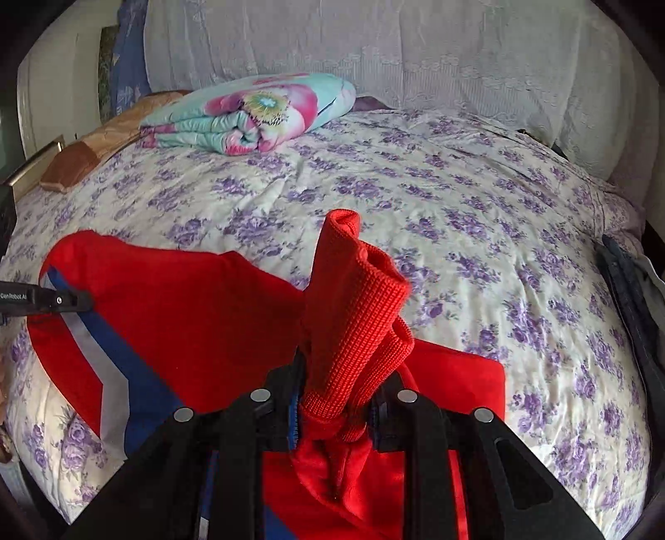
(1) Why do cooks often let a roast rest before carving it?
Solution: Resting helps the meat hold on to more of its juices when it is cut.
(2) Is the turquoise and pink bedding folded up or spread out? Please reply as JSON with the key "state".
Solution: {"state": "folded"}
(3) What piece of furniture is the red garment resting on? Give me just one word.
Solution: Bed
(4) Give me the range from the camera to the bunched ribbed cuff at [353, 299]. [millimeters]
Solution: 68
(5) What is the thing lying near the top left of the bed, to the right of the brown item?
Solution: A folded floral blanket
(6) Are the camera and the folded quilt at [249, 112] less than 800 millimetres apart? Yes or no?
Solution: Yes.
